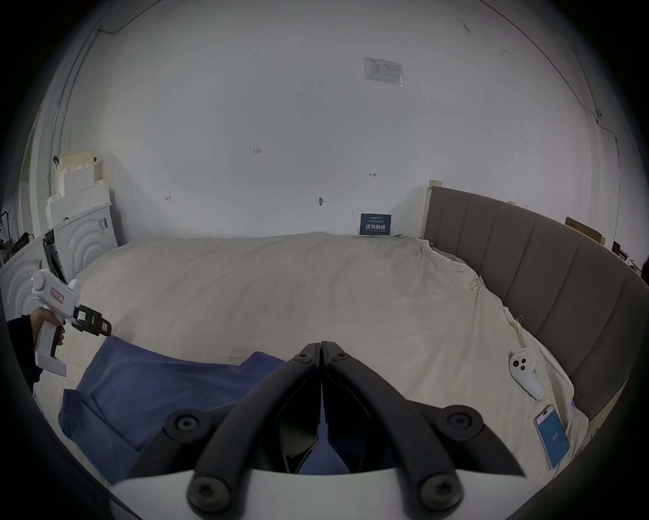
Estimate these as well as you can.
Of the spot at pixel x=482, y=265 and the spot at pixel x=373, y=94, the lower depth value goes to the spot at pixel x=482, y=265.
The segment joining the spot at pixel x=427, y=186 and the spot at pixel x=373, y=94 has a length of 59.7 cm.
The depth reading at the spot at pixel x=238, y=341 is 35.6 cm.
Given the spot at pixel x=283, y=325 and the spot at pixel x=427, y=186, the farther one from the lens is the spot at pixel x=427, y=186.
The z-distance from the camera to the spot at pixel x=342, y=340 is 37.3 cm.
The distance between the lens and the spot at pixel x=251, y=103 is 74.7 cm.
